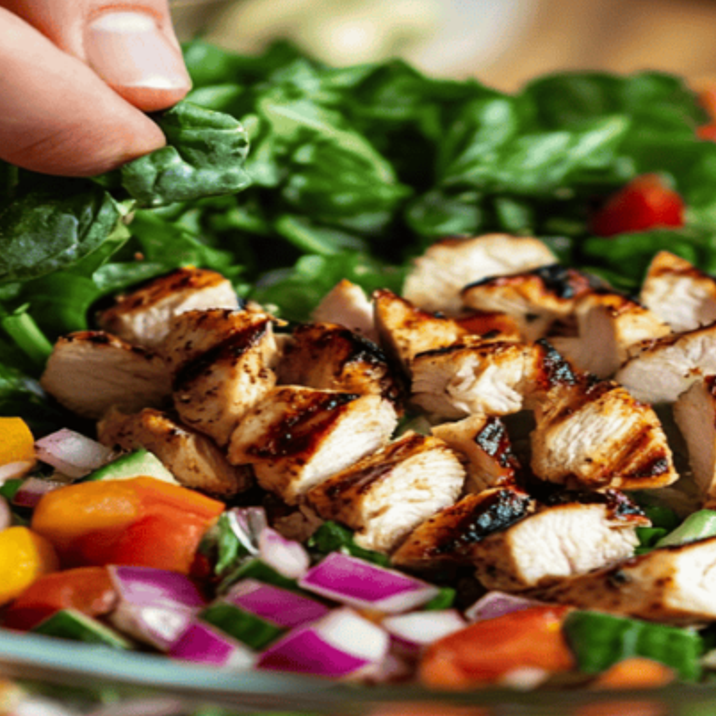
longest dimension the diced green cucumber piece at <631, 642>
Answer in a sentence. It measures roughly 2.2 cm.
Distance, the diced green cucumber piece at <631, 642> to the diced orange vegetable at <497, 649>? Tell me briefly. approx 2.1 cm
